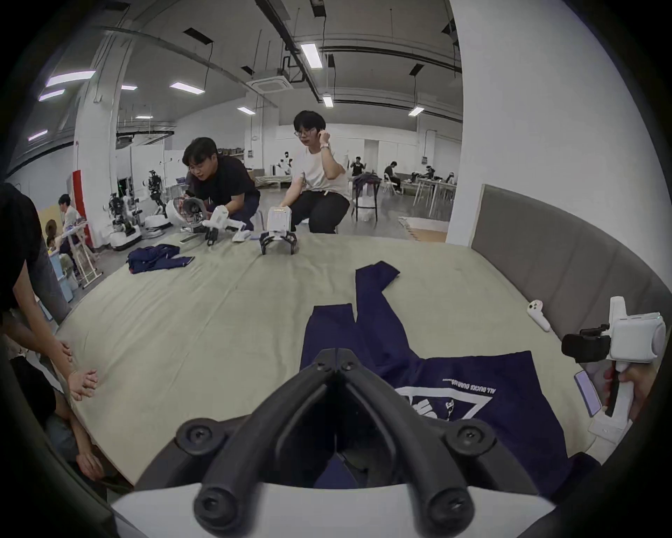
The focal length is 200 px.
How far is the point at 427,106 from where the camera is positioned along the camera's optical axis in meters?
5.950

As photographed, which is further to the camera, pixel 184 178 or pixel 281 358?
pixel 184 178

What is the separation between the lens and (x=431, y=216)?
3.976 m

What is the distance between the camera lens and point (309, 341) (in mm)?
399

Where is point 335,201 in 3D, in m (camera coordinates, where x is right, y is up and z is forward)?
(-0.009, 0.462, 1.295)

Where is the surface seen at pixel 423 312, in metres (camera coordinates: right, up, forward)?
(0.240, -0.120, 0.507)

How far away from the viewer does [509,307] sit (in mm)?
514

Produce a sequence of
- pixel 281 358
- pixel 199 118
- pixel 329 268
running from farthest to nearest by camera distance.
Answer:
pixel 199 118
pixel 329 268
pixel 281 358

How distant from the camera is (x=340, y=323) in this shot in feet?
1.430

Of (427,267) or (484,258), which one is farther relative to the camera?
(484,258)

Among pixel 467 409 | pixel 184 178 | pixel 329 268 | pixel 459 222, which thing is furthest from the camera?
pixel 184 178

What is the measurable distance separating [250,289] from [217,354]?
25.2 cm

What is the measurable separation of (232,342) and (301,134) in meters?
1.267

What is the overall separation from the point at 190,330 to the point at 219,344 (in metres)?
0.110

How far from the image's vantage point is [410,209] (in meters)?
4.328

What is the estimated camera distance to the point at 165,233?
255.1 centimetres

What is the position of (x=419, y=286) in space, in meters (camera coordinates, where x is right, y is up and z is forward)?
(0.274, -0.057, 0.621)

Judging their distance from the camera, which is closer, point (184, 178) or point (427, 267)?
point (427, 267)

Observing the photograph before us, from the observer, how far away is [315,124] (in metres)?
1.072

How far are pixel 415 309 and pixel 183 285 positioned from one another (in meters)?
0.758

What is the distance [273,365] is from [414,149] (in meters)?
9.072

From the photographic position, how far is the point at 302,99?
6.179m

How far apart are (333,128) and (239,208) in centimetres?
771.1
